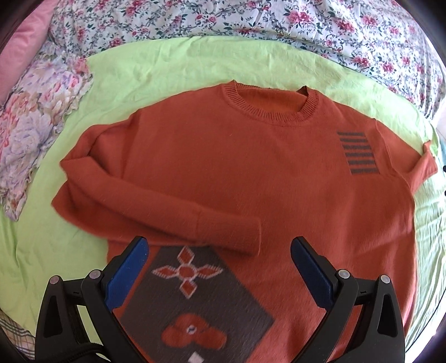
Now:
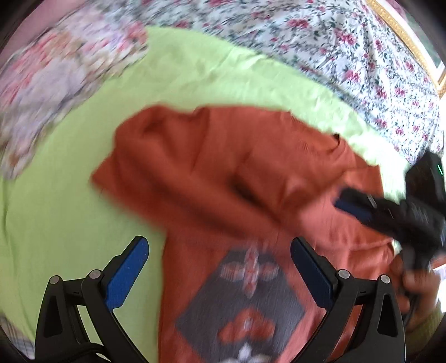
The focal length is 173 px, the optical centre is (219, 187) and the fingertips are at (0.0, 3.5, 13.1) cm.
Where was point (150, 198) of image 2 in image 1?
[93, 213]
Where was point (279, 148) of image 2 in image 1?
[224, 126]
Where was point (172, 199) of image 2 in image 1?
[108, 211]
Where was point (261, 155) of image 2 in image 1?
[201, 141]
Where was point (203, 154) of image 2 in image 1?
[133, 158]
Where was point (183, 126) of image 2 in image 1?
[119, 136]
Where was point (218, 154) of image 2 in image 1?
[148, 153]
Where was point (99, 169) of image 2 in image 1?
[58, 195]
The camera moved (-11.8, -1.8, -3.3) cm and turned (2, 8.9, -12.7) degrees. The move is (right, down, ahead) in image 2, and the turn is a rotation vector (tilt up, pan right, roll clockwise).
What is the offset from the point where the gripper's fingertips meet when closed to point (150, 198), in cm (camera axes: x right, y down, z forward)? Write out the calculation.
Same point in image 1: (93, 213)
Lens distortion: too large to triangulate
Depth by eye ≈ 18.4 cm
Right of the camera ≈ -7.8 cm
Down from the camera ≈ 1.2 cm
Offset = (right, down, depth) − fingertips = (-7.8, 1.2, 18.4) − (0.0, 3.5, 13.1) = (-7.8, -2.3, 5.3) cm
If I closed now, would that point be between the fingertips? no
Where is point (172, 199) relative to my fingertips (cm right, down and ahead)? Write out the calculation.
Same point in image 1: (108, 211)
Lens distortion: too large to triangulate
Depth by eye ≈ 18.4 cm
Right of the camera ≈ -5.2 cm
Down from the camera ≈ 1.4 cm
Offset = (right, down, depth) − fingertips = (-5.2, 1.4, 18.4) − (0.0, 3.5, 13.1) = (-5.2, -2.1, 5.3) cm
If I closed now, would that point be between the fingertips? no
